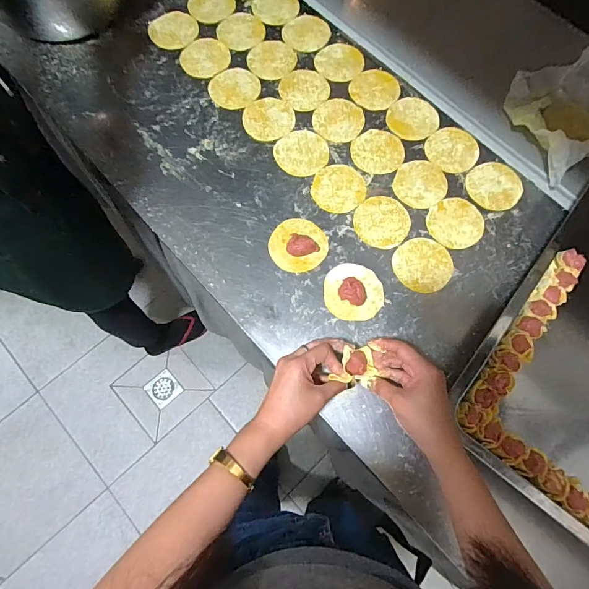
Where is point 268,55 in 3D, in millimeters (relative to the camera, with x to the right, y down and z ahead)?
(-45, -412, 656)

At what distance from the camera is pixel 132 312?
1047mm

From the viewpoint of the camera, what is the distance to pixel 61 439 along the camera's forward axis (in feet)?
4.007

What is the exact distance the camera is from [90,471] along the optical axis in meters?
1.200

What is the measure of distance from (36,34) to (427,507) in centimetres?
90.9

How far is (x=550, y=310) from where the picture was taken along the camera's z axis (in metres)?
0.494

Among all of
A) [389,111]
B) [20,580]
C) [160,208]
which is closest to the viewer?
[160,208]

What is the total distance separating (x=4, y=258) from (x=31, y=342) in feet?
2.752

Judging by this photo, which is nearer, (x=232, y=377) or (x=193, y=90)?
(x=193, y=90)

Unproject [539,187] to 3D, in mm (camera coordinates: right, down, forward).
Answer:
(381, -167, 589)

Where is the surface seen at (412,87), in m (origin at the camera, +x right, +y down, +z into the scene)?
(0.200, -0.351, 0.643)

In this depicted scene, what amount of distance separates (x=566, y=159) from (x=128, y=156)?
657 millimetres

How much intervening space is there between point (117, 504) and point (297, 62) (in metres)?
1.311

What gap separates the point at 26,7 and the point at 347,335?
69.2 centimetres

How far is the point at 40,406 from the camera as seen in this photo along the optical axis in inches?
49.12

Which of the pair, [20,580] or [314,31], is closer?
[314,31]

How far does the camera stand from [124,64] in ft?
2.092

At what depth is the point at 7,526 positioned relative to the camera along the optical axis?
1.151 meters

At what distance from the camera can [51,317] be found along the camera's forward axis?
4.334 feet

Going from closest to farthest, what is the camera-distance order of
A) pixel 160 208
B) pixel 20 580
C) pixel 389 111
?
pixel 160 208 → pixel 389 111 → pixel 20 580

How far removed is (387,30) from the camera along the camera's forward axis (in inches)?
27.18

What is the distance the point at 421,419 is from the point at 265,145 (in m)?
0.454

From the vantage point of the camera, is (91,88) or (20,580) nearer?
(91,88)
